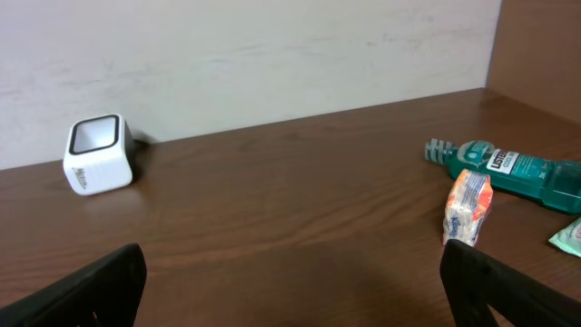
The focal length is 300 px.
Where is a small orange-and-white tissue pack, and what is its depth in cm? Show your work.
Position in the image: (467, 208)
Opposite edges: (445, 204), (487, 215)
Size in the image = √((487 - 445)² + (215 - 204)²) = 43 px
Physical size ≈ 4.0 cm
Distance from the camera = focal length · physical size / size in the image = 300 · 4.0 / 43 = 27.9 cm
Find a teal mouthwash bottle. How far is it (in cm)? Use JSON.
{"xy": [517, 173], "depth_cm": 33.9}
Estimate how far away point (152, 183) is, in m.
0.47
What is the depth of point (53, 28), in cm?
47.4
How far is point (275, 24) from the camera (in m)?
0.53
